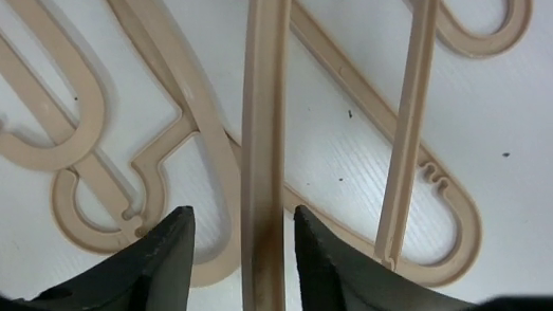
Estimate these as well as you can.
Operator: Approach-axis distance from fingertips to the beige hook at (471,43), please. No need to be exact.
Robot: Around 18 centimetres to go.
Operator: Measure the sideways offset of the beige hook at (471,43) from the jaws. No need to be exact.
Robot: 17 centimetres right, more or less.
